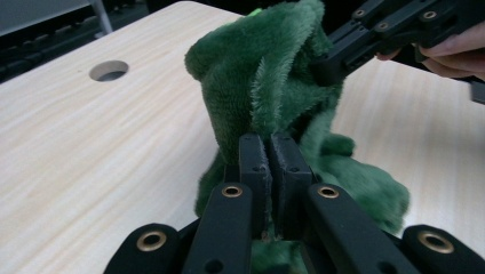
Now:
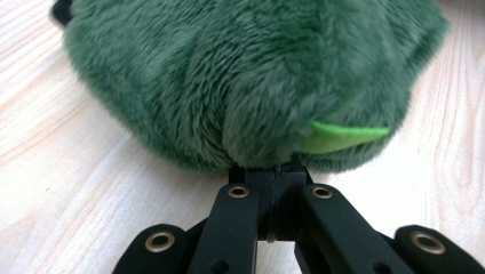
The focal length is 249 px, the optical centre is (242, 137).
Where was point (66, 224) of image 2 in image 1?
out of view
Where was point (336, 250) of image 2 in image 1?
on the gripper
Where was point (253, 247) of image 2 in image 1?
on the gripper
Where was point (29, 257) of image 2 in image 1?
out of view
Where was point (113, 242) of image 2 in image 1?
out of view
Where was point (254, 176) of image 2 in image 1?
on the gripper
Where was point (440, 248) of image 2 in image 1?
on the gripper
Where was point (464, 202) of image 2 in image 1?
out of view
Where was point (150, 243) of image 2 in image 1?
on the gripper
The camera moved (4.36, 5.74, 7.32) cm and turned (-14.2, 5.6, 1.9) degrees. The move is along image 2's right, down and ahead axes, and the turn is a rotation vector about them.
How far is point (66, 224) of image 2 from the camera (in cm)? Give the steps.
Match in image 1: out of view, so can't triangulate
Estimated depth ≈ 10.0 cm
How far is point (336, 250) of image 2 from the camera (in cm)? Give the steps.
Match in image 1: it moves with the camera, so can't triangulate
Estimated depth ≈ 5.2 cm
